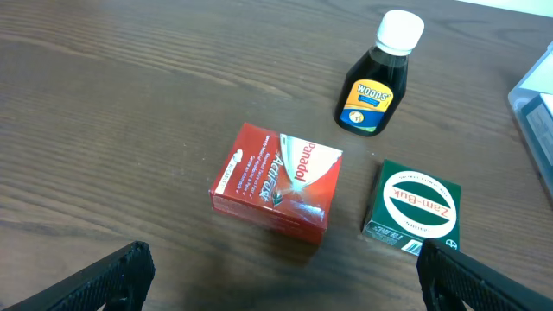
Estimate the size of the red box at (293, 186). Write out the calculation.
Actual size ≈ 8.3 cm
Opposite edges: (224, 165), (331, 198)
Apparent size = √((331 − 224)² + (198 − 165)²) = 112 px
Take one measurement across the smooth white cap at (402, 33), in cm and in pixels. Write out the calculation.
Actual size ≈ 3.0 cm
Opposite edges: (380, 24), (417, 40)
Apparent size = √((417 − 380)² + (40 − 24)²) = 40 px
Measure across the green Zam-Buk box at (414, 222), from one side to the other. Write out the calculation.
Actual size ≈ 6.4 cm
Opposite edges: (405, 250), (431, 176)
Apparent size = √((431 − 405)² + (250 − 176)²) = 78 px
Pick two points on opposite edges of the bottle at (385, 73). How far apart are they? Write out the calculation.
Actual size ≈ 4.3 cm
Opposite edges: (356, 64), (405, 80)
Apparent size = √((405 − 356)² + (80 − 64)²) = 52 px
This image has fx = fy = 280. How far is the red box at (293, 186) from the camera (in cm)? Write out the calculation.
Distance from the camera = focal length × actual size ÷ apparent size = 280 × 8.3 ÷ 112 = 20.8 cm
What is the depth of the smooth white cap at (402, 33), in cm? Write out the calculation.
Distance from the camera = focal length × actual size ÷ apparent size = 280 × 3.0 ÷ 40 = 21.0 cm
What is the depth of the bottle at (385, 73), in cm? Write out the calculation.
Distance from the camera = focal length × actual size ÷ apparent size = 280 × 4.3 ÷ 52 = 23.2 cm
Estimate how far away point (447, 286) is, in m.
0.072
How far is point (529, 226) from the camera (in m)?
0.238
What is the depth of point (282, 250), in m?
0.208
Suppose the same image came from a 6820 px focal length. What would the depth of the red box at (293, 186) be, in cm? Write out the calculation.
Distance from the camera = focal length × actual size ÷ apparent size = 6820 × 8.3 ÷ 112 = 505.4 cm
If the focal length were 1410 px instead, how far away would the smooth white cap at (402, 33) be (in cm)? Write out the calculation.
Distance from the camera = focal length × actual size ÷ apparent size = 1410 × 3.0 ÷ 40 = 105.8 cm
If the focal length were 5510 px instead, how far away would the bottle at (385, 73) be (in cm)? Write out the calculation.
Distance from the camera = focal length × actual size ÷ apparent size = 5510 × 4.3 ÷ 52 = 455.6 cm
